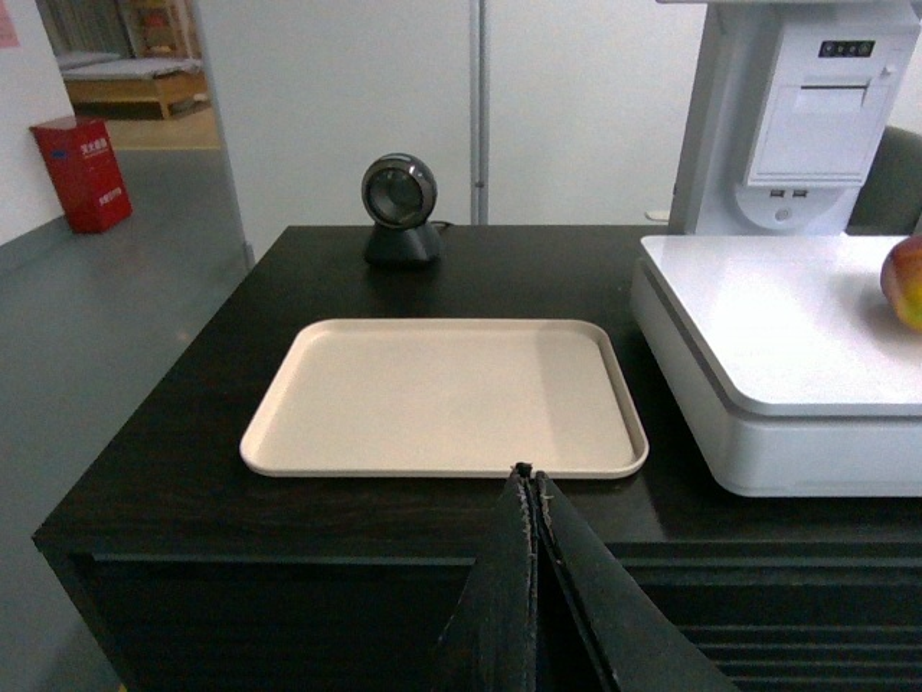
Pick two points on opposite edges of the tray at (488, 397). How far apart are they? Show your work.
Actual size ≈ 30.1 cm
Endpoints: (264, 396), (630, 399)
Apparent size = √((630 - 264)² + (399 - 396)²) = 366 px
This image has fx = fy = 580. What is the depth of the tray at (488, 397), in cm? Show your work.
Depth = focal length · actual size / apparent size = 580 · 30.1 / 366 = 47.7 cm
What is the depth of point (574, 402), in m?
0.487
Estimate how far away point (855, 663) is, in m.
0.421
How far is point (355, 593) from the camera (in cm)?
39.0
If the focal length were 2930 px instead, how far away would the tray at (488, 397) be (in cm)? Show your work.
Depth = focal length · actual size / apparent size = 2930 · 30.1 / 366 = 241.0 cm
